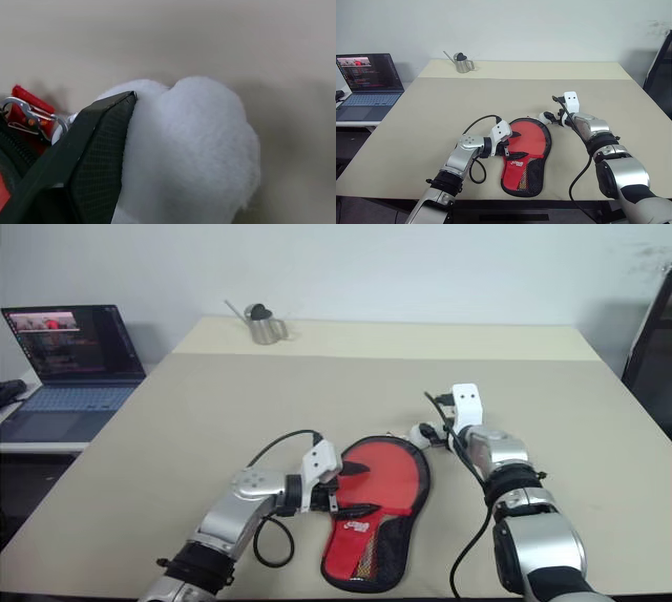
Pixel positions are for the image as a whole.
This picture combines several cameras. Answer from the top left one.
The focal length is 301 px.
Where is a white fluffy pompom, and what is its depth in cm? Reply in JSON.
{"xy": [188, 153], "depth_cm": 8.8}
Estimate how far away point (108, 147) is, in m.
0.075
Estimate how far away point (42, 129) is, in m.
0.126
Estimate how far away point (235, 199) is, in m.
0.091
